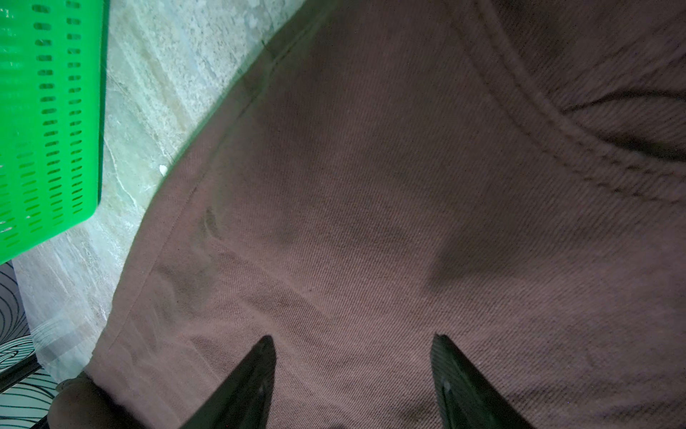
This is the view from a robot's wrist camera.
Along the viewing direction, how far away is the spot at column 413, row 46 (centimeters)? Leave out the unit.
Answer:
8.8
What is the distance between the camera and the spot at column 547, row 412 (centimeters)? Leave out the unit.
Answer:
11.2
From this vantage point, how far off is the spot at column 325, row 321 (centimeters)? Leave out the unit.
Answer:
14.6
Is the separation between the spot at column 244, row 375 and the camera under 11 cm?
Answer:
Yes
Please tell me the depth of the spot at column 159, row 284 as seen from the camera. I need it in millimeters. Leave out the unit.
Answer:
219
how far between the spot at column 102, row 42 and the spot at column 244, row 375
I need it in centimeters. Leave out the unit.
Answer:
19.5
